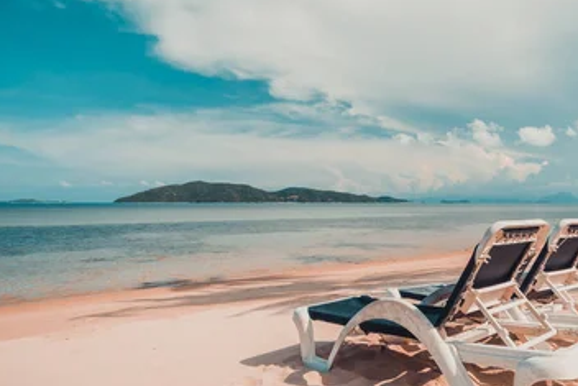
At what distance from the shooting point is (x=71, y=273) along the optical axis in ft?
54.9

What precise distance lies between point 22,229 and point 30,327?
36792mm

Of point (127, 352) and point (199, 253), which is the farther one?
point (199, 253)

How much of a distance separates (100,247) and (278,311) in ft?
67.7

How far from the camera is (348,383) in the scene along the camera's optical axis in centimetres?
388

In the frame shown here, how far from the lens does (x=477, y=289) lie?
3391 mm

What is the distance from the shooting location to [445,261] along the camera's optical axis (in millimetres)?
16114

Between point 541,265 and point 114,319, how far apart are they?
21.9 feet

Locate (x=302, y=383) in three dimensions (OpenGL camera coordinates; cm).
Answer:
(15, -146, -399)

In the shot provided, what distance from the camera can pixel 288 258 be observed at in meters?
19.1

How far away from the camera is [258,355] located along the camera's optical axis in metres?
4.92

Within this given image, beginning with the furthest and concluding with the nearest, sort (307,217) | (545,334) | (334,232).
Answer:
(307,217) > (334,232) > (545,334)

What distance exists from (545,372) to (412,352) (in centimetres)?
193

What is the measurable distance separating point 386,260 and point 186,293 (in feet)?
28.7

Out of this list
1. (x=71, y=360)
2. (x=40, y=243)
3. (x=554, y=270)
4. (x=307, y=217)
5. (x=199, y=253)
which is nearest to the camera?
(x=554, y=270)

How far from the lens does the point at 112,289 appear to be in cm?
1313

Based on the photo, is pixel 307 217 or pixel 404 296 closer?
pixel 404 296

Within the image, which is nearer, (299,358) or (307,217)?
(299,358)

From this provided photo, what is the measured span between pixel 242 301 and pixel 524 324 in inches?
242

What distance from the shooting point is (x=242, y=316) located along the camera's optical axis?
710 centimetres

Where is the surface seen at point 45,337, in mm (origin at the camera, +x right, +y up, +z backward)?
(-2865, -1702, -6712)

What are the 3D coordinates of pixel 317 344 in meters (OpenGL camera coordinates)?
(0.34, -1.53, -5.20)

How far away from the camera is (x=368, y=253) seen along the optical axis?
20.7m
